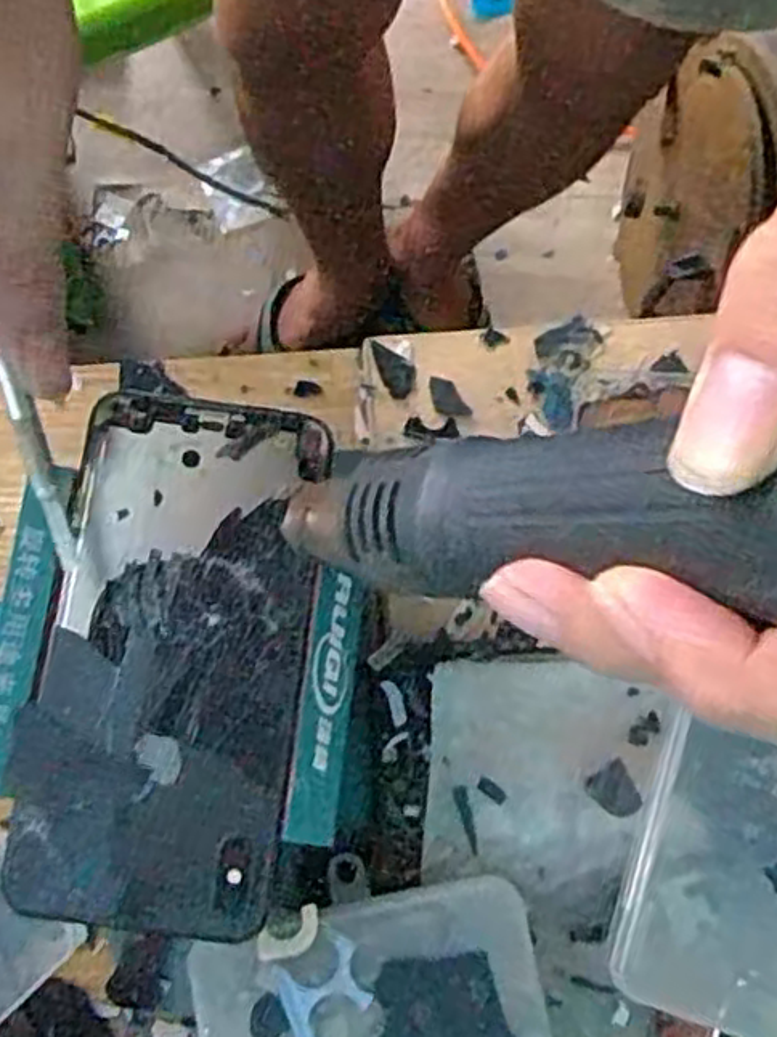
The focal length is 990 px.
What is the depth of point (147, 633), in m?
0.28
